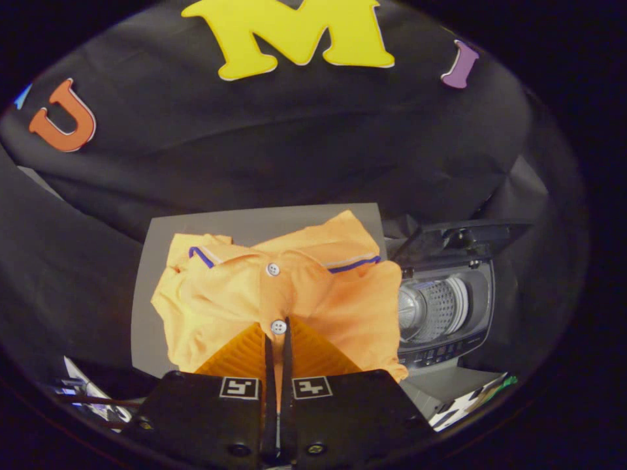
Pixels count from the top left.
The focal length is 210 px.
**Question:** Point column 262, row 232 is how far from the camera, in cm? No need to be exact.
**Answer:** Approximately 27 cm.

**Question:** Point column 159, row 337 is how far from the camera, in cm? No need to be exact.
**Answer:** Approximately 18 cm.

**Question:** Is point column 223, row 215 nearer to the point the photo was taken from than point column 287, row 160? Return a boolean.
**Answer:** True

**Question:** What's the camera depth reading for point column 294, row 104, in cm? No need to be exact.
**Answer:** Approximately 37 cm.

